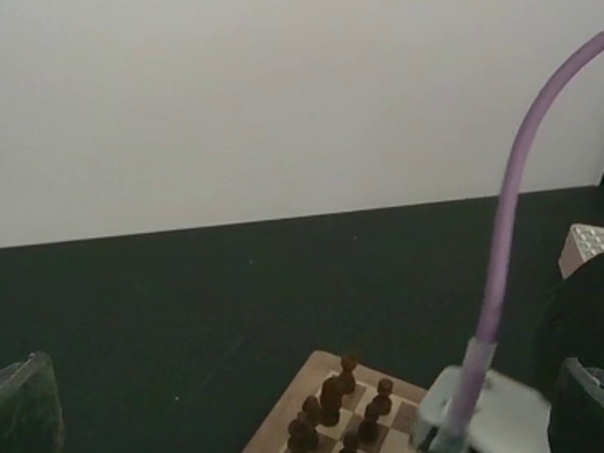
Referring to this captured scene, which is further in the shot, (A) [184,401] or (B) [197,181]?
(B) [197,181]

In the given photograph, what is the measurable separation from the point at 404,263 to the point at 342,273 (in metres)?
0.08

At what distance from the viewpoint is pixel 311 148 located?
80.6 cm

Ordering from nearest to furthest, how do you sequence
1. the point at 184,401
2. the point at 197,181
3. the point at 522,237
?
1. the point at 184,401
2. the point at 197,181
3. the point at 522,237

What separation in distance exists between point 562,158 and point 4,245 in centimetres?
79.0

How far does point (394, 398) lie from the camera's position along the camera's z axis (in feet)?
1.70

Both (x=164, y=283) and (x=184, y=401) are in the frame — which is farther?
(x=164, y=283)

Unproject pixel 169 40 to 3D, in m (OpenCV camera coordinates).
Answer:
(-0.140, -0.198, 0.671)

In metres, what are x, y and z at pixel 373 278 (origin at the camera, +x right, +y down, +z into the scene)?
(0.077, 0.055, 0.703)

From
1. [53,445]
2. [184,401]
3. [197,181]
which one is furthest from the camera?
[197,181]

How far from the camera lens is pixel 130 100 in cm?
68.9

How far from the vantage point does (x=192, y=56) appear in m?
0.69

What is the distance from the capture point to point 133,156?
724mm

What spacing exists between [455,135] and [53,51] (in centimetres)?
52.6

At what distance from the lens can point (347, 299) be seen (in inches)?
26.21

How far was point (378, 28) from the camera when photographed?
2.471ft

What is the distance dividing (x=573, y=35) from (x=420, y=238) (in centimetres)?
37.1

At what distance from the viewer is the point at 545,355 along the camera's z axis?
0.704 ft

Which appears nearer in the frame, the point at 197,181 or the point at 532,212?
the point at 197,181

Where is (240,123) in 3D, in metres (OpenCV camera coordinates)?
(-0.072, -0.121, 0.752)

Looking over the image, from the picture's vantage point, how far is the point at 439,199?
0.93 meters

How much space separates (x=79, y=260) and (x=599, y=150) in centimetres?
79.2

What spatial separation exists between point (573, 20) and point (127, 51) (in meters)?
0.59
